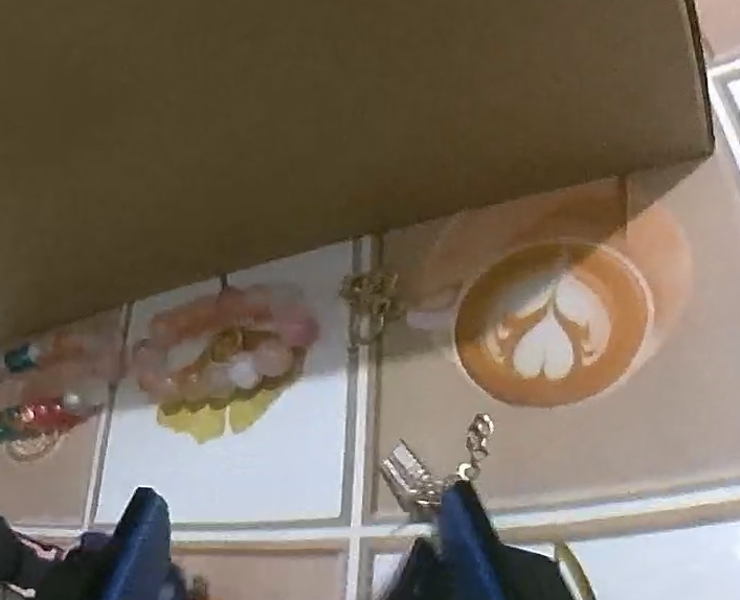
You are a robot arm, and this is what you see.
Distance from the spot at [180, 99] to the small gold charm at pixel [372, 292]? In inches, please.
approx. 2.5 inches
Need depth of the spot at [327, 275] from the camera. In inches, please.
approx. 6.6 inches
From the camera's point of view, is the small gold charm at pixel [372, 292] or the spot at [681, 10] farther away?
the small gold charm at pixel [372, 292]
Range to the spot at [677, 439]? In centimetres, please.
approx. 10.5 centimetres
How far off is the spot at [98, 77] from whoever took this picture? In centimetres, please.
approx. 12.9 centimetres
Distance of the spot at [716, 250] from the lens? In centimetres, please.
approx. 11.5 centimetres
